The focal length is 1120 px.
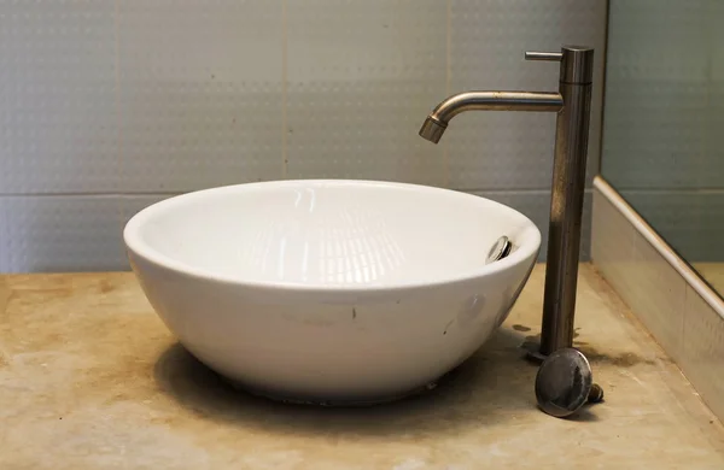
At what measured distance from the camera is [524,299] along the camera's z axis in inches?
58.9

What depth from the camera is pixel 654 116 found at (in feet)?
4.74

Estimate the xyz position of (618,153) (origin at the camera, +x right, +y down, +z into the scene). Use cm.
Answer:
(36, -11, 157)

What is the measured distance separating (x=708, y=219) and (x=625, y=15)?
0.41 m

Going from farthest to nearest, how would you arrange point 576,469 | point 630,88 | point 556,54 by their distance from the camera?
1. point 630,88
2. point 556,54
3. point 576,469

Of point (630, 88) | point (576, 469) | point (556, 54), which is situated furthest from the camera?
point (630, 88)

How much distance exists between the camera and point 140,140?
1.59 m

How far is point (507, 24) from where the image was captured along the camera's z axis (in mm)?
1575

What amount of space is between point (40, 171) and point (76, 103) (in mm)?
112

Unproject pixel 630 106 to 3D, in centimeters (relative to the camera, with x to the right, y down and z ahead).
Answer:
(37, -18, 153)

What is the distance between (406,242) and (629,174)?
36cm

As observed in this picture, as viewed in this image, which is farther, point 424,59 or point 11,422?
point 424,59

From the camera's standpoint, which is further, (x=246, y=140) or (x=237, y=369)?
(x=246, y=140)

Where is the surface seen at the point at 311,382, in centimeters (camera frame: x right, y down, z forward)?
(-5, 15, 111)

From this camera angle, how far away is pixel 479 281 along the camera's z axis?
1075mm

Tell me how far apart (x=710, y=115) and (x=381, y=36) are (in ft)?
1.66

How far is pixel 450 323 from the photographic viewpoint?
108 centimetres

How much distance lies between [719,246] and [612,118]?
0.43m

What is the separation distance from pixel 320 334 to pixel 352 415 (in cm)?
13

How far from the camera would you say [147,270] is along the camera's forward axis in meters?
1.11

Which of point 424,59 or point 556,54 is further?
point 424,59

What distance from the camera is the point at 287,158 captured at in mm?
1609

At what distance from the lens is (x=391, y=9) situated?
1562 mm
